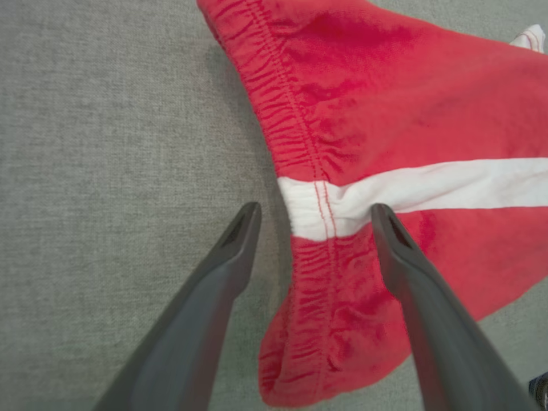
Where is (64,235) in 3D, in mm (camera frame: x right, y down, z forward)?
(-78, 11, 113)

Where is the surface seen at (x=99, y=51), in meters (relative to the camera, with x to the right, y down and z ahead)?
(-0.076, -0.067, 0.126)

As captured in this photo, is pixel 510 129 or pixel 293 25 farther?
pixel 510 129

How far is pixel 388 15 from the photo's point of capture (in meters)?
0.123

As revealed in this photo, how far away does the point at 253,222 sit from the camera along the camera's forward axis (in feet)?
0.312

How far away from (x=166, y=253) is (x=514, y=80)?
0.198m

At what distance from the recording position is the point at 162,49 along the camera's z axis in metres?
0.132

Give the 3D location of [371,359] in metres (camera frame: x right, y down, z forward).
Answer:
(0.041, 0.065, 0.115)

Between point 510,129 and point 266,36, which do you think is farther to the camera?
point 510,129

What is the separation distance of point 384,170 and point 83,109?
12.9 centimetres

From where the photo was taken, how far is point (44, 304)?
0.109 m

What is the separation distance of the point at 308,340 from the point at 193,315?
58 mm

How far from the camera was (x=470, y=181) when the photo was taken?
129 mm

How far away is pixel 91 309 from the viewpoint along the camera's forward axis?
0.112m

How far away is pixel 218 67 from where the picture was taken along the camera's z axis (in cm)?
13.6

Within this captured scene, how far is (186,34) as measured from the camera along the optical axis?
0.136 m

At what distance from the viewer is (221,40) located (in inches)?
4.32

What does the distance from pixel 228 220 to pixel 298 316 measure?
0.165ft

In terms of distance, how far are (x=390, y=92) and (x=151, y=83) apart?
0.108 m

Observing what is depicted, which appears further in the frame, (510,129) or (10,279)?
(510,129)

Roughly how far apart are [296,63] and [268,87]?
1.8cm
